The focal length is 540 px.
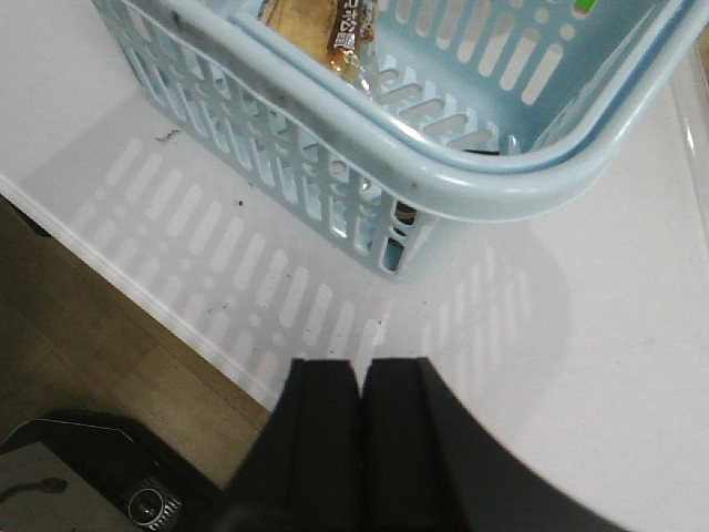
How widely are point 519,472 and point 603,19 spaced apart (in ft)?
1.04

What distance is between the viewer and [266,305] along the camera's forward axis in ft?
1.15

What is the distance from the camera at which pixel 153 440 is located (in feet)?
3.33

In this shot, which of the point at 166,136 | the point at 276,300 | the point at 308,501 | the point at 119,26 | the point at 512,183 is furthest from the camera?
the point at 166,136

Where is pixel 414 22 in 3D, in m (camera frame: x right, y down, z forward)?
(0.048, -0.172, 0.410)

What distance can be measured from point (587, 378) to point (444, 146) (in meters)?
0.23

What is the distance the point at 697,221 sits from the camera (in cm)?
40.4

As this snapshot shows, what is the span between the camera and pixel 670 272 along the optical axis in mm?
385

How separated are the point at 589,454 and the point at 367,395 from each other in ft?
0.93

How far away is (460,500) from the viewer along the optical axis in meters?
0.07

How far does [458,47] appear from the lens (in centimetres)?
40.0

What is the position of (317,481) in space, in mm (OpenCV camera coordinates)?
(-5, 31, 75)

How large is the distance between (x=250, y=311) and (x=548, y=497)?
293 mm

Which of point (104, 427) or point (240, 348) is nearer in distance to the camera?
point (240, 348)

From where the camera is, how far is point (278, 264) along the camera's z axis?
1.189ft

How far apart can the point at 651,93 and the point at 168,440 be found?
3.399 ft

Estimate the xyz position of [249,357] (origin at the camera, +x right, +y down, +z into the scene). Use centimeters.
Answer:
(-6.2, 6.4, 33.7)

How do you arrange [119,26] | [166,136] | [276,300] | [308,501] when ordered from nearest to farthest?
[308,501] → [119,26] → [276,300] → [166,136]

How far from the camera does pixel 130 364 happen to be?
1087 mm

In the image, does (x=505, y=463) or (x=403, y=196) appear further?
(x=403, y=196)

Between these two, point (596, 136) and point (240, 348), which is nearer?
point (596, 136)

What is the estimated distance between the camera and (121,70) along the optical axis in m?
0.41

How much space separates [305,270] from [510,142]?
0.599 ft
